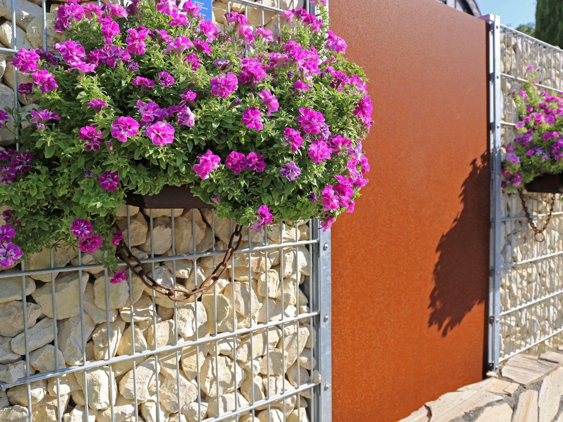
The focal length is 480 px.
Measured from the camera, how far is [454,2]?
7.55 metres

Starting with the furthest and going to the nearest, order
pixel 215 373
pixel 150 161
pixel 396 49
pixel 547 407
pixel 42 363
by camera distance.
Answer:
pixel 547 407 > pixel 396 49 > pixel 215 373 > pixel 42 363 > pixel 150 161

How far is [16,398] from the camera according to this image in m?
1.62

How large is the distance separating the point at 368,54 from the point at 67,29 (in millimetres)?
1618

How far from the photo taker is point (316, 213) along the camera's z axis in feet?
5.54

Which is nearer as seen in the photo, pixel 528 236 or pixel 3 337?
pixel 3 337

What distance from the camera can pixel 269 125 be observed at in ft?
5.03

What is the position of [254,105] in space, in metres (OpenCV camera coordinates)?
(-0.09, -0.33, 1.53)

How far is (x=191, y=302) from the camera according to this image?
6.58ft

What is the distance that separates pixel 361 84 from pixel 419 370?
1945 mm

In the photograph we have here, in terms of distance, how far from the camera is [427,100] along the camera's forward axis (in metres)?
3.00

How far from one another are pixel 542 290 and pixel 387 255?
1.87m

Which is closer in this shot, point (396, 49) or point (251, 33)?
point (251, 33)

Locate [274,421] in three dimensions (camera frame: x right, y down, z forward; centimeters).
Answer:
(-3, 99, 227)

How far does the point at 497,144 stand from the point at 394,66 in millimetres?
1203

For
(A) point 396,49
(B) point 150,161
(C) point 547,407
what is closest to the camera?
(B) point 150,161

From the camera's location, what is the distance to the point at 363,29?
8.56 feet

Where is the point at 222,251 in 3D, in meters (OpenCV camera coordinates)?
(-0.25, 0.17, 2.08)

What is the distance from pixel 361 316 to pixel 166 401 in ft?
3.83

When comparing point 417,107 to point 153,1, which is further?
point 417,107

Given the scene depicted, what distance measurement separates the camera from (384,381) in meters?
2.78

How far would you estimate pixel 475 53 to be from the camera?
3.31 metres

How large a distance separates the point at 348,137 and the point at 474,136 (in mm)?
1898
